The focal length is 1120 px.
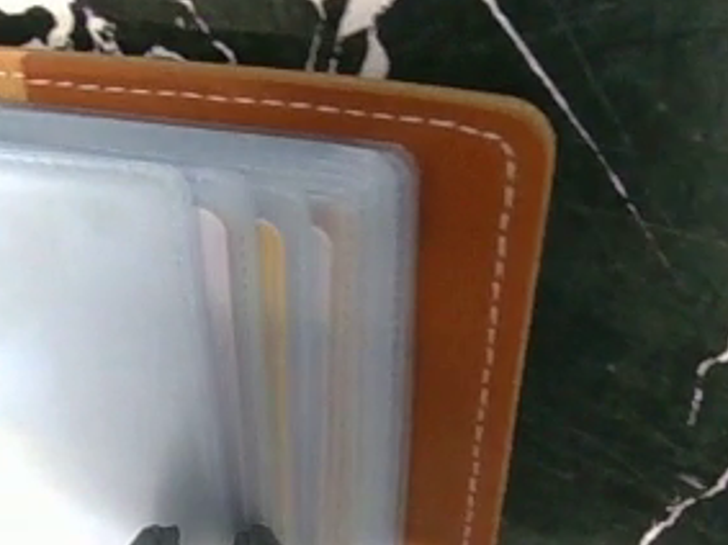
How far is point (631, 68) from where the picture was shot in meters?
0.115

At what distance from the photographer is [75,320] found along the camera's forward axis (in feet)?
0.429

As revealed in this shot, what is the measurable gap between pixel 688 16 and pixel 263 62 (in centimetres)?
4.2

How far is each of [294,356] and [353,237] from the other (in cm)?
1.7

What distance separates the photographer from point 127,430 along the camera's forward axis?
13.9cm

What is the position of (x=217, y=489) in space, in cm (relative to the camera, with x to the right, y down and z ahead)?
(-1.9, 2.8, 14.2)

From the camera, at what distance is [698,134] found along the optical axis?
0.117m

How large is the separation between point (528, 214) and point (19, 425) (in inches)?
2.82

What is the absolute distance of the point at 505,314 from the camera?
12.6 cm

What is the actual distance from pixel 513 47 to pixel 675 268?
0.030m

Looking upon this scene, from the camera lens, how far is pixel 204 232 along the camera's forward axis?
0.121 m

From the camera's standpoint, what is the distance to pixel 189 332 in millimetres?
128

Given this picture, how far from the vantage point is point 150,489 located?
0.145 meters

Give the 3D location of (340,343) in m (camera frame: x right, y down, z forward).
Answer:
(-0.003, 0.008, 0.127)

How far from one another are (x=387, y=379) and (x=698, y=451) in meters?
0.038

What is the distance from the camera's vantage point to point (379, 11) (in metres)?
0.118

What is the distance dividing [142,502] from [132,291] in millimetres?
35

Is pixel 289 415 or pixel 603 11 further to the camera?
pixel 289 415

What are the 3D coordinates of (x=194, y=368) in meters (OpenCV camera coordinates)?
(-0.020, 0.012, 0.131)
